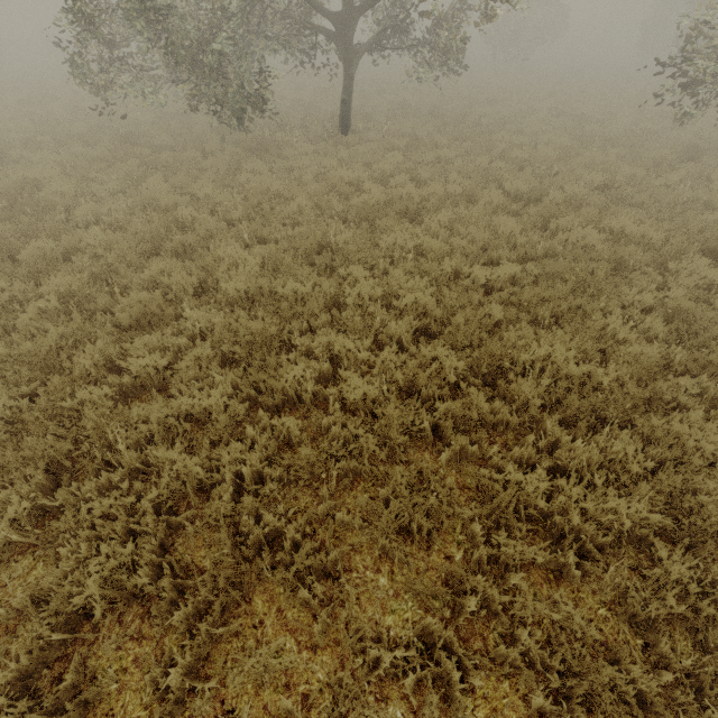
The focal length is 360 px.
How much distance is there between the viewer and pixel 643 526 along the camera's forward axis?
10.9 feet

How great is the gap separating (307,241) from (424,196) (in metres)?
4.61

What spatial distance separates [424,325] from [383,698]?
4129 millimetres

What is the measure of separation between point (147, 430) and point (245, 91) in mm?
11088

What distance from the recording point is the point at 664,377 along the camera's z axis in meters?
4.59

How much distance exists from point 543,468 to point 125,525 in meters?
4.08

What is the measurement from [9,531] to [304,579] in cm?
260

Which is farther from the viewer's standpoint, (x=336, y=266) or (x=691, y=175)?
(x=691, y=175)

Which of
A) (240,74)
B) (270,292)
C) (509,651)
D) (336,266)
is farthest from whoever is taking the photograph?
(240,74)

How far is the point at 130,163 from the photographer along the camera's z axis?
10.4 meters

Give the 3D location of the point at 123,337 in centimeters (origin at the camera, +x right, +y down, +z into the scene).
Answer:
(-338, -31, 517)

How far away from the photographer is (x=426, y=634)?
9.31 feet

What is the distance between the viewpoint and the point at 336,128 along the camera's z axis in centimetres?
1325

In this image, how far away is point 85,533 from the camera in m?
3.17

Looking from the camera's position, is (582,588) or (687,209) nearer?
(582,588)

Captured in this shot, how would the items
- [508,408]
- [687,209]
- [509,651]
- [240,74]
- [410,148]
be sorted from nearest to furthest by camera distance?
[509,651] → [508,408] → [687,209] → [240,74] → [410,148]

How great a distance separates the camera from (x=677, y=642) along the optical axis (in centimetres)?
289

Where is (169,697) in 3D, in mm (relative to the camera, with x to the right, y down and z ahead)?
(-1286, 2300, 2441)

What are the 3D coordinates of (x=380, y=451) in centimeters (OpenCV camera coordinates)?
(23, 98, 381)

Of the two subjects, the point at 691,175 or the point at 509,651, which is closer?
the point at 509,651

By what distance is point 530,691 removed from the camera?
2.67 meters

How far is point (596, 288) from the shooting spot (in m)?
5.98
